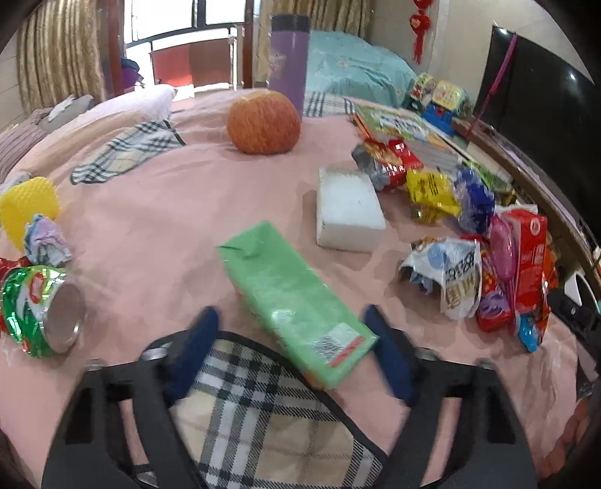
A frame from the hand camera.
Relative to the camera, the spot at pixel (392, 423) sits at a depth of 9.5 cm.
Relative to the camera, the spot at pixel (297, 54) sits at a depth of 25.8 cm.
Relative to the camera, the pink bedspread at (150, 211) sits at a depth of 18.9 cm.
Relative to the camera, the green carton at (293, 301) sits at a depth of 9.8 cm.
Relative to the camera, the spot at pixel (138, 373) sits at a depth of 6.1 cm.
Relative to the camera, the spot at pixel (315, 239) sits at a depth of 18.2 cm.
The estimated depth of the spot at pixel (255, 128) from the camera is 23.7 cm.
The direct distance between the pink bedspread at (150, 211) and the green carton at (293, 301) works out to 17.1 cm.
